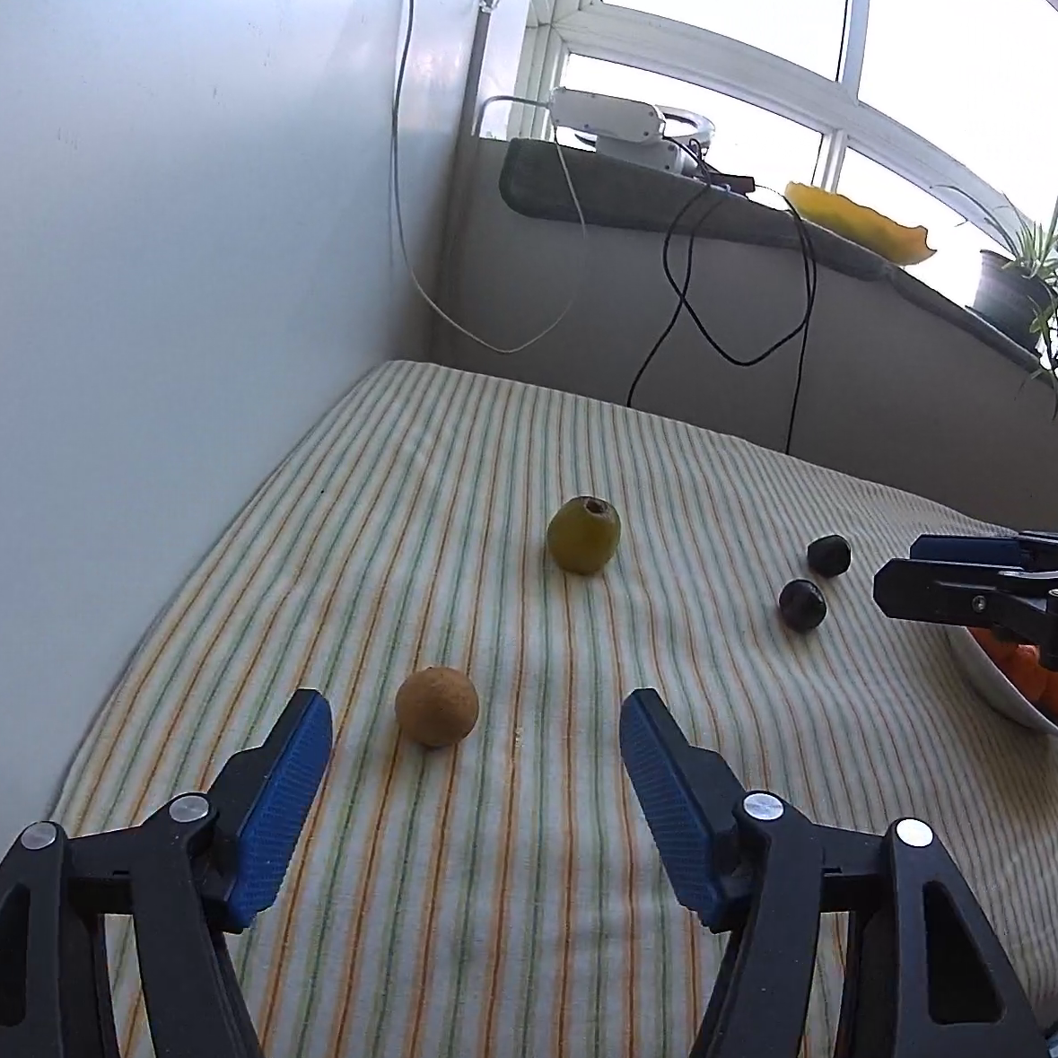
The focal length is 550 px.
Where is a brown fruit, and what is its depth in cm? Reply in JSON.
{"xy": [436, 706], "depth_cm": 15.4}
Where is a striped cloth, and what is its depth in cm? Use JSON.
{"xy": [488, 902], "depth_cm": 12.6}
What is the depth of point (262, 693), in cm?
16.8
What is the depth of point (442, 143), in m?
0.388
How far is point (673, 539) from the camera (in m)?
0.272
